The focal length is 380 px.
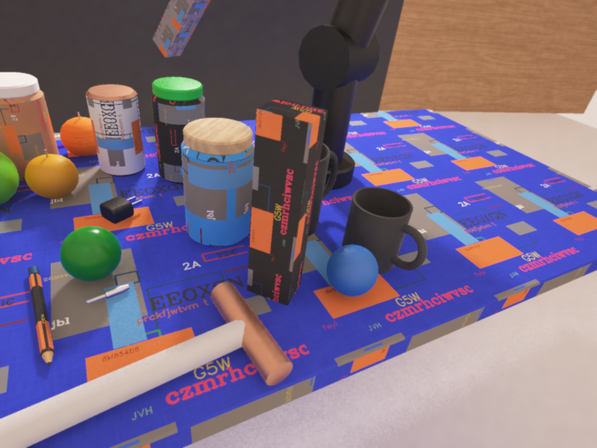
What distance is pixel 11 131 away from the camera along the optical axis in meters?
0.498

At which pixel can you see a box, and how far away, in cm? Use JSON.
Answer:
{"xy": [283, 195], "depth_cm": 33.7}

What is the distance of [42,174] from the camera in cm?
48.4

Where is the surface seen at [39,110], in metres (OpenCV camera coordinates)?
(-0.347, -0.153, 0.514)

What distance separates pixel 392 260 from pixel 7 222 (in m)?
0.471

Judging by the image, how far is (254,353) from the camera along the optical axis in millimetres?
330

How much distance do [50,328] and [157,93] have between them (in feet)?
1.050

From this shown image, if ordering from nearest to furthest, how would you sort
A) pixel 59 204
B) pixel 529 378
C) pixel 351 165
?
pixel 59 204, pixel 351 165, pixel 529 378

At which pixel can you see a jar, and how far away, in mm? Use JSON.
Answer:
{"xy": [171, 120], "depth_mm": 527}

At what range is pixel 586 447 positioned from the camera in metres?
1.090

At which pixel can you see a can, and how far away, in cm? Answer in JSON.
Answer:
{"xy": [116, 129], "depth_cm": 54.3}

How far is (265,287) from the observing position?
0.404m

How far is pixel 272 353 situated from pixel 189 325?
0.096 meters

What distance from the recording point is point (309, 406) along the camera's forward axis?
109.7 cm

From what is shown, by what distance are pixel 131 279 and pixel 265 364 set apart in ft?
0.615

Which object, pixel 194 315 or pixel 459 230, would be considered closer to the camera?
pixel 194 315

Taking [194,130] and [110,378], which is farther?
[194,130]

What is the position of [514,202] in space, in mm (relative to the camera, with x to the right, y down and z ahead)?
(376, -37, 666)

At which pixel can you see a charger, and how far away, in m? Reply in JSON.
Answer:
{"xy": [119, 209], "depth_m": 0.482}

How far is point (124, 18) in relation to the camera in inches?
32.51

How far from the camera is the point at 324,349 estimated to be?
367 millimetres
